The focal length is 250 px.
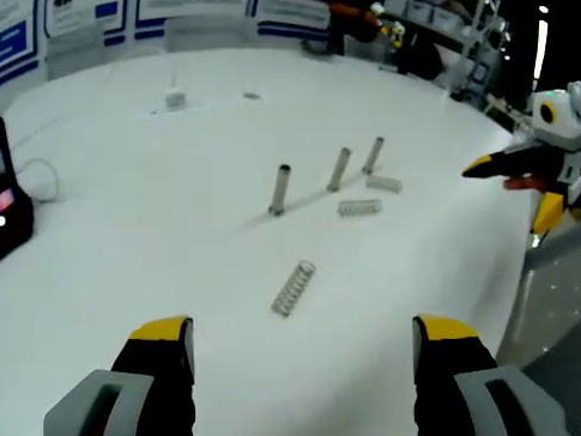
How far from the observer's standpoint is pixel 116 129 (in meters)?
0.325

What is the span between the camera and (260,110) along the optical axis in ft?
1.443

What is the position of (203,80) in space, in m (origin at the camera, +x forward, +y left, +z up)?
(0.524, 0.215, 0.328)

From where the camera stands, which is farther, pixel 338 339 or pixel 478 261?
pixel 478 261

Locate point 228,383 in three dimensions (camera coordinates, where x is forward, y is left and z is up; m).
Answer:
(0.145, 0.044, -0.115)

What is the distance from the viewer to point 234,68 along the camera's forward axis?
0.634 m

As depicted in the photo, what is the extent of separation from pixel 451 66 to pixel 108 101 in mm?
2536

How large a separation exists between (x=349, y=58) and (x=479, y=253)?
1.385 m

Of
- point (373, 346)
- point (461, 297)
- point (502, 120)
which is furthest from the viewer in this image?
point (502, 120)

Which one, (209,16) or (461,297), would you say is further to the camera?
(209,16)

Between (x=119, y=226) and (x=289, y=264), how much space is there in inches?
6.81

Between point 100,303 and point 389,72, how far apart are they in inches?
60.28

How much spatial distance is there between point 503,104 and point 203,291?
625.1cm

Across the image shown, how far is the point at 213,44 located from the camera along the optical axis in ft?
2.737

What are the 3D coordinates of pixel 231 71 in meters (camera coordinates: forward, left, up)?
(0.610, 0.168, 0.405)

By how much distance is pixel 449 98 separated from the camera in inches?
45.52

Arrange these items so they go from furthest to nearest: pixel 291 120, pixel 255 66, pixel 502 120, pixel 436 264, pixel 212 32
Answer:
1. pixel 502 120
2. pixel 212 32
3. pixel 255 66
4. pixel 291 120
5. pixel 436 264

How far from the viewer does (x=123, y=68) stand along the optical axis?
564mm

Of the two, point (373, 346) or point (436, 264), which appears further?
point (436, 264)

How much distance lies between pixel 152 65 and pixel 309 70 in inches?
20.77

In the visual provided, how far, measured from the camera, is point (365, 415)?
13.9cm

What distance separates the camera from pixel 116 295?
16.7 cm

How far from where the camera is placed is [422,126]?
22.97 inches
